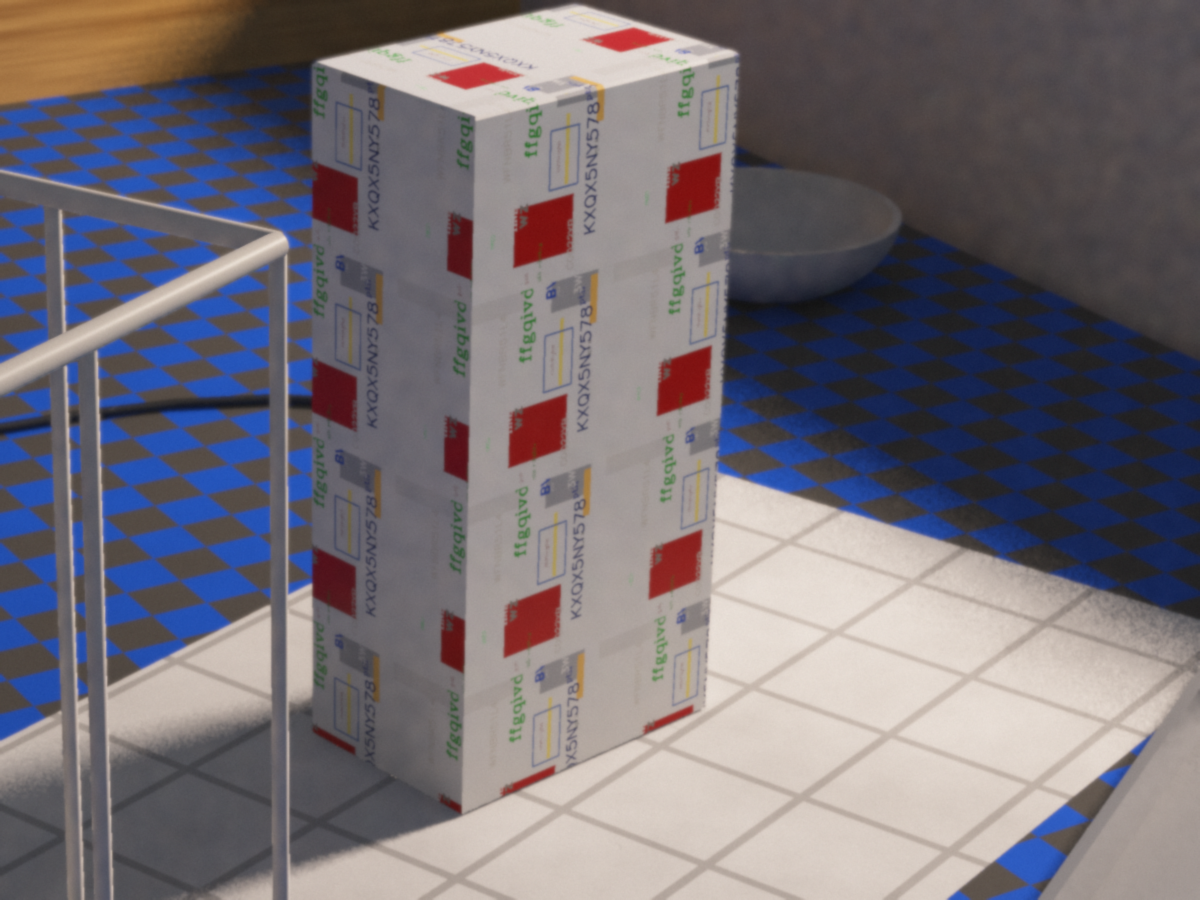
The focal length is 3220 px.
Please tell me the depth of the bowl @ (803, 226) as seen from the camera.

About 47.3 inches

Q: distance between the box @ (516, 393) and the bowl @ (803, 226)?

About 17.6 inches

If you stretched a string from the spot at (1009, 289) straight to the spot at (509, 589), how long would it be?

About 17.0 inches

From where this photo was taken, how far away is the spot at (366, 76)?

About 30.0 inches

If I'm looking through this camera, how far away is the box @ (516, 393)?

About 30.4 inches

